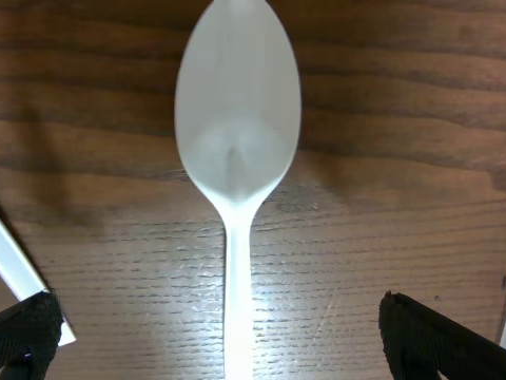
How far ahead of your fingertips is the spoon at (238, 84), counting only the way the gripper faces in cm?
Answer:
Approximately 3.1 cm.
If I want the fingers aimed exactly at the spoon at (238, 84), how do I shift them without going forward in cm?
Answer:
0.7 cm to the right and 5.6 cm up in the gripper's frame.
